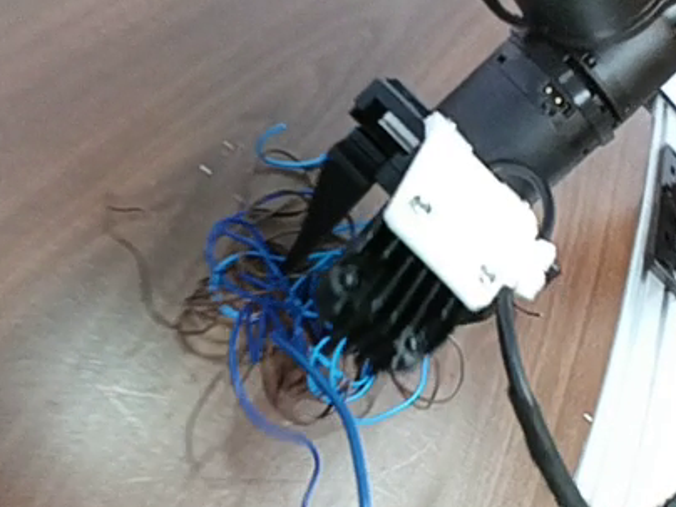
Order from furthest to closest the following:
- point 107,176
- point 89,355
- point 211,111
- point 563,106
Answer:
1. point 211,111
2. point 107,176
3. point 89,355
4. point 563,106

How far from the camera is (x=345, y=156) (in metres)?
0.209

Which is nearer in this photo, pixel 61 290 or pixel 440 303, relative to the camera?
pixel 440 303

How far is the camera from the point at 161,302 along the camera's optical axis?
248 mm

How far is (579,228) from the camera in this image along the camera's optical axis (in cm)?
40.2

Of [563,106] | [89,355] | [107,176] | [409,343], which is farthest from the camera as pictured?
[107,176]

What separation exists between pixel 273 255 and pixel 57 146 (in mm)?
125

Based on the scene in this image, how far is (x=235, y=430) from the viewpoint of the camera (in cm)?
23.5

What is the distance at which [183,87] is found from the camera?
1.012 feet

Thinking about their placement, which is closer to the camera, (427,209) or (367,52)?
(427,209)

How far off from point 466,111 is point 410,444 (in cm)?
16.1

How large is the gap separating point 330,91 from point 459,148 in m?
0.207

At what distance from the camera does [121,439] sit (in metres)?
0.213

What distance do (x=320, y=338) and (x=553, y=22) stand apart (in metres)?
0.170

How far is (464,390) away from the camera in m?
0.293

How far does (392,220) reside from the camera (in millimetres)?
142

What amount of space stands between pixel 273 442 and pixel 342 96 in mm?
223

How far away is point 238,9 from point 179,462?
0.290 m

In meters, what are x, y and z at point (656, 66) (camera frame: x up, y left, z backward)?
(0.070, -0.119, -0.179)

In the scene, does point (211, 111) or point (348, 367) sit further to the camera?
point (211, 111)

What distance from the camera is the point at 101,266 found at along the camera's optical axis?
0.243m

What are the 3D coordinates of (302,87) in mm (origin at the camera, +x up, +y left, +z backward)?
(105, 23, -346)

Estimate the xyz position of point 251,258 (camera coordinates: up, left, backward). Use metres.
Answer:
(-0.002, 0.043, -0.277)
